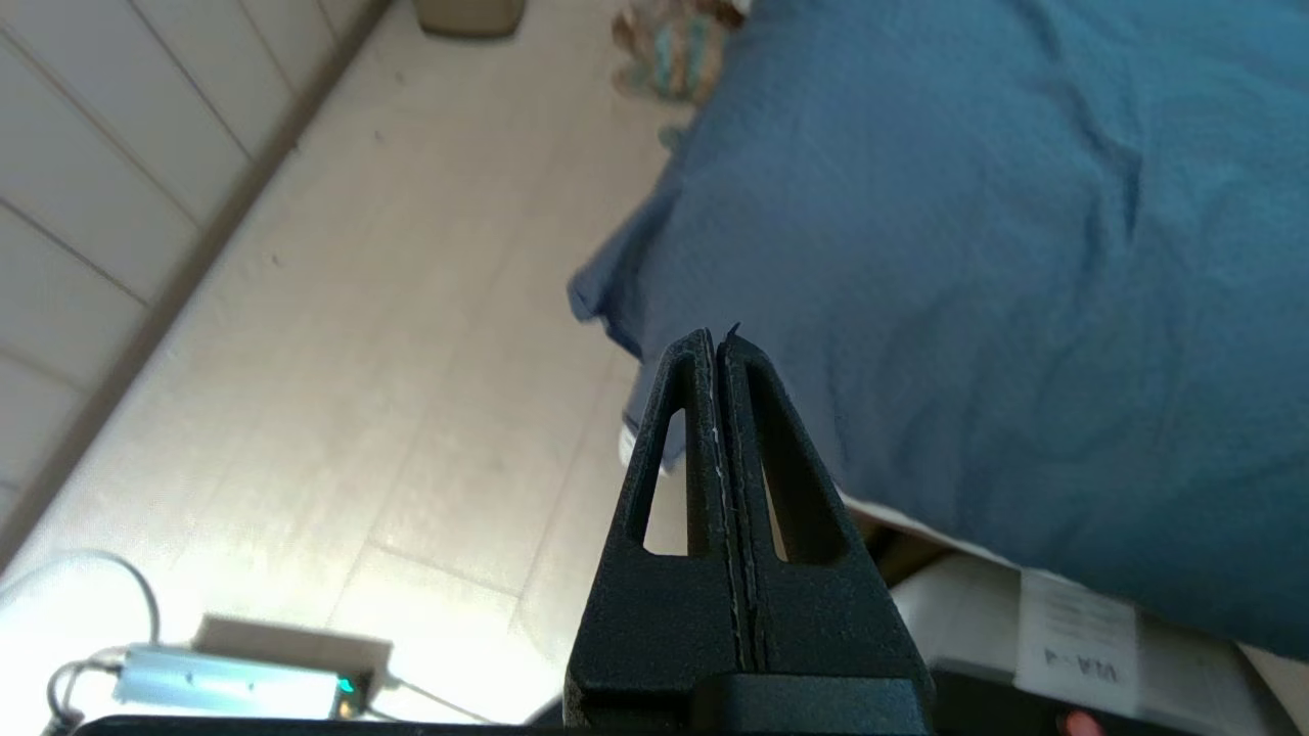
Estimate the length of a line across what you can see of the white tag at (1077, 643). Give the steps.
Real span ≈ 10.6 cm
Edge pixels: (1019, 629), (1137, 658)
Span in the image = √((1137 − 1019)² + (658 − 629)²) = 122 px
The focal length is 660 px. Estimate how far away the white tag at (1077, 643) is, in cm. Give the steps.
Depth = focal length × real span / span in the image = 660 × 10.6 / 122 = 57.3 cm
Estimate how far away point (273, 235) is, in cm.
101.5
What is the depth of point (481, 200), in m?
1.045
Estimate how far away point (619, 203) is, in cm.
105.5
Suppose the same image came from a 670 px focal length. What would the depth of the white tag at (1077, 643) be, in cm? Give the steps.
Depth = focal length × real span / span in the image = 670 × 10.6 / 122 = 58.2 cm
